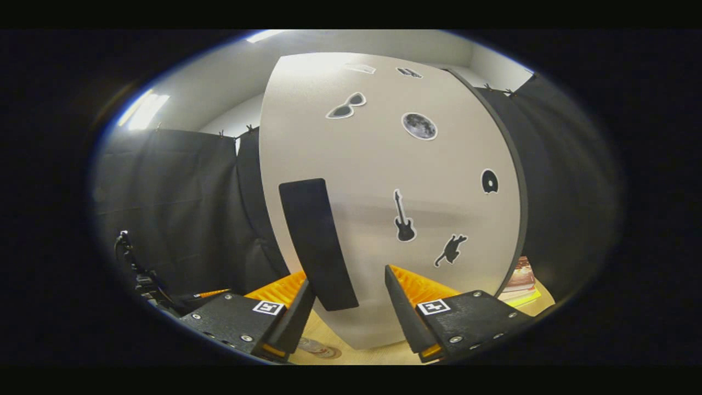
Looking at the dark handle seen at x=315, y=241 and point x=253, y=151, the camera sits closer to the dark handle seen at x=315, y=241.
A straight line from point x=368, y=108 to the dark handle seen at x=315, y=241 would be 5.9 inches long.
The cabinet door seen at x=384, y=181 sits 5.9 inches from the camera.
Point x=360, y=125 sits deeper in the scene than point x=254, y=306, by 3.0 inches.
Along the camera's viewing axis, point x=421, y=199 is 6.0 inches out.
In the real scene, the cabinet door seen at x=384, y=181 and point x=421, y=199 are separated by 1.7 inches, point to point.
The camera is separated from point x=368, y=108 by 5.3 inches.
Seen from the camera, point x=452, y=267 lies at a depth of 6.6 inches.
